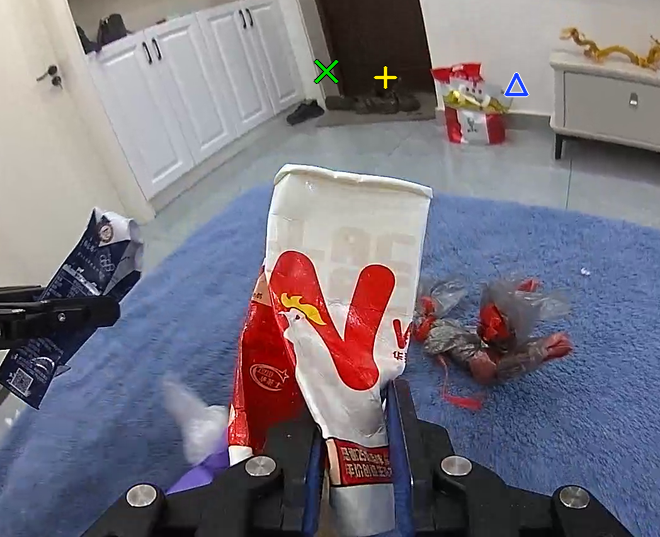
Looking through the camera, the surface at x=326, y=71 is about 2.57 m away.
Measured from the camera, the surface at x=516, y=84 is 1.46 m away.
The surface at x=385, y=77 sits 2.45 m from the camera.
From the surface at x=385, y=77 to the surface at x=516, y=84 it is 1.18 m.
